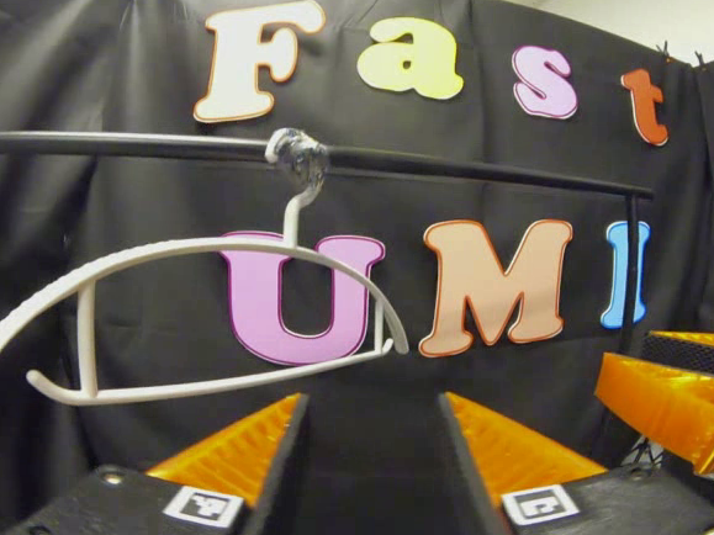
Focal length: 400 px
Q: depth of the point at 485,174
Measure in metres. Digits only.
A: 0.330
Q: depth of the point at 175,178
Measure in metres. Digits only.
A: 0.619
Q: depth of the point at 665,121
Measure in metres. Digits only.
A: 0.745
Q: depth of the point at 232,307
Measure in metres. Digits only.
A: 0.628
Q: depth of the point at 146,26
Measure in metres. Digits only.
A: 0.622
